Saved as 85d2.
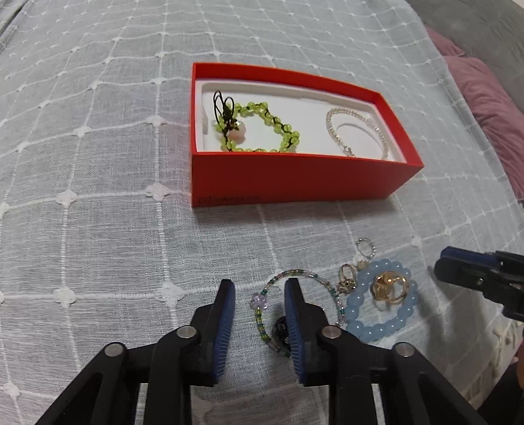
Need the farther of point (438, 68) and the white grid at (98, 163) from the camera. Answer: point (438, 68)
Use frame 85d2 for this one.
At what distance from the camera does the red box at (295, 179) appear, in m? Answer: 0.152m
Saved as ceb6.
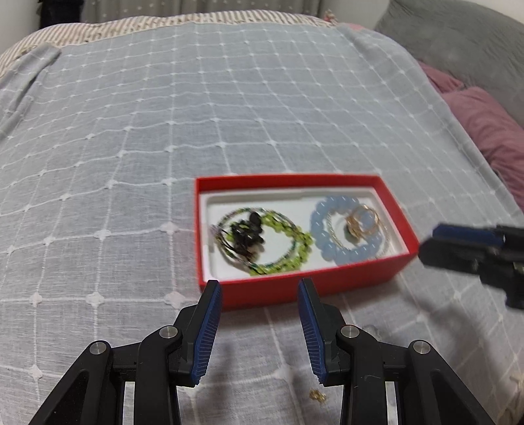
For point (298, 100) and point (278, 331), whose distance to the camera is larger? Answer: point (298, 100)
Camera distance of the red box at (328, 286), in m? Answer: 0.174m
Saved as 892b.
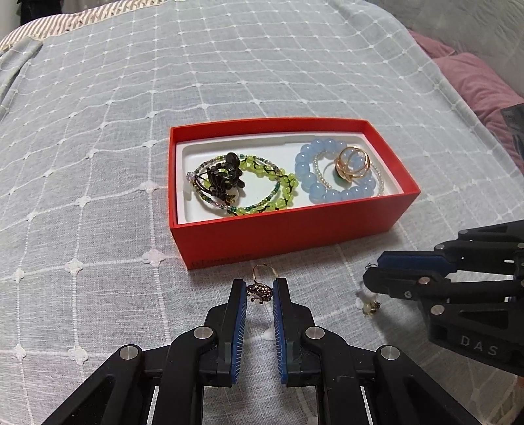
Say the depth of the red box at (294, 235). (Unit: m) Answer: 0.159m
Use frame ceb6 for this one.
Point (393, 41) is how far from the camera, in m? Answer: 0.558m
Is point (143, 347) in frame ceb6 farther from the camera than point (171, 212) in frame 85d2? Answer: no
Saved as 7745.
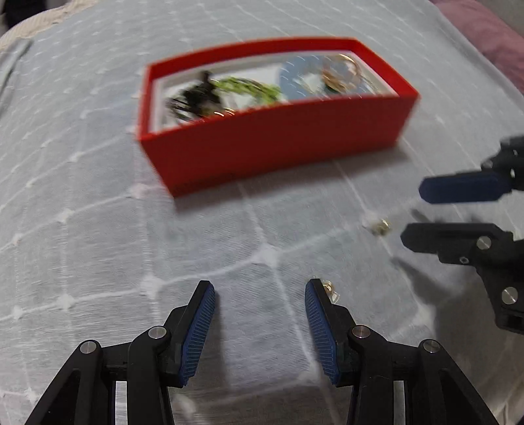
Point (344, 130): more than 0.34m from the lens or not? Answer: no
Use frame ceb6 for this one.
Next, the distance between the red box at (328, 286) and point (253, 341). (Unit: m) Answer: 0.071m
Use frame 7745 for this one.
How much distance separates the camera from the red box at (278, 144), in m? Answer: 0.134m
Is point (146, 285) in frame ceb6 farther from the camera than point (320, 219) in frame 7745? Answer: yes
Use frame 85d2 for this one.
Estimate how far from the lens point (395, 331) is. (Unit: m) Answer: 0.150m
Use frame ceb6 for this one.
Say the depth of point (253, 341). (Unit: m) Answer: 0.164m
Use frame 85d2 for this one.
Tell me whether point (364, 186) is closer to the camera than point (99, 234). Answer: no
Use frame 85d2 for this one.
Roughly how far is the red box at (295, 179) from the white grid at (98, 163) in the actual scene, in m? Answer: 0.148m
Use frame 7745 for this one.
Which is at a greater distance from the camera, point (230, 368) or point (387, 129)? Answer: point (387, 129)
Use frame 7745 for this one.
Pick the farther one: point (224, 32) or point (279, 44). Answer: point (224, 32)
